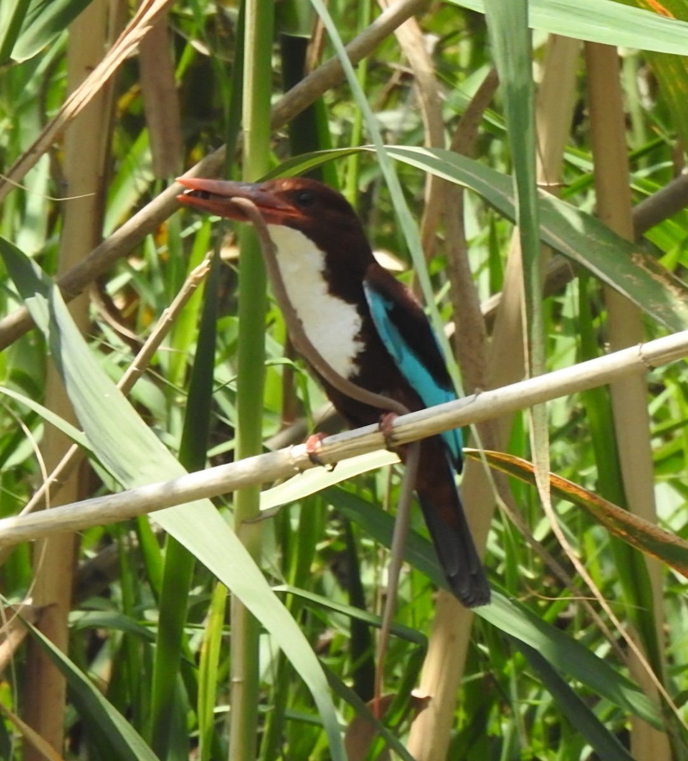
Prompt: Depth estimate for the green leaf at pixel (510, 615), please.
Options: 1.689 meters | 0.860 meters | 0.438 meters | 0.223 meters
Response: 0.860 meters

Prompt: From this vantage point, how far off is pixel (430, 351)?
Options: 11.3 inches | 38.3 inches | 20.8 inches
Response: 38.3 inches

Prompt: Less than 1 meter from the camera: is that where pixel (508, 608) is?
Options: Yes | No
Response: Yes

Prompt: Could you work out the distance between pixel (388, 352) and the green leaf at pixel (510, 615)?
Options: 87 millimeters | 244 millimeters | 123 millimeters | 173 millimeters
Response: 173 millimeters

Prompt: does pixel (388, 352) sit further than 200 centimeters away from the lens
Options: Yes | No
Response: No

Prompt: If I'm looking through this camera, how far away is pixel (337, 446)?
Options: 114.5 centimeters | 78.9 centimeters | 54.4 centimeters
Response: 78.9 centimeters

